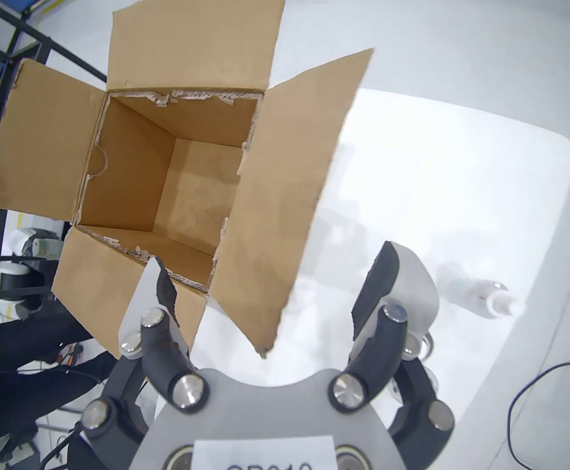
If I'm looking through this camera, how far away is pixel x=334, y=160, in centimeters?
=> Estimated at 35.2 cm.
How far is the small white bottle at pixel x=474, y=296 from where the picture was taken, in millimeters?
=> 206 mm from the camera.
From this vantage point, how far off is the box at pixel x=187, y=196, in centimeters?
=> Looks like 45.9 cm.
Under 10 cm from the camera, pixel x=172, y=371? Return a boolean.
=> true
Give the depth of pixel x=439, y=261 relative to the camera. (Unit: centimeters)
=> I'd estimate 29.6 cm.
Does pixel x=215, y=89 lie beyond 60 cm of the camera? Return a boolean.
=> false
